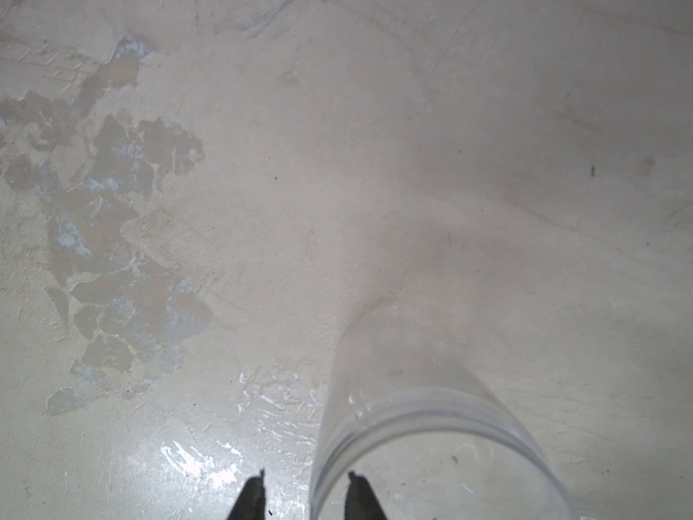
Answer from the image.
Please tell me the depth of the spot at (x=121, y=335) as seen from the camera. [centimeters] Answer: That's 20.5 centimeters.
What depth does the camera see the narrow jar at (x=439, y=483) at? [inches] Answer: Approximately 8.0 inches.
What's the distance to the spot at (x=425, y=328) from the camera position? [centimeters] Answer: 20.4 centimeters.
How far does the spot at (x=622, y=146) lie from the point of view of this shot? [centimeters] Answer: Estimated at 20.2 centimeters.
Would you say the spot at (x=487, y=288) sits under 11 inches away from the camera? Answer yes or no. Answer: yes
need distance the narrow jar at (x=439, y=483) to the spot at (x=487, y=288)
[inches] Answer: It's about 3.9 inches.
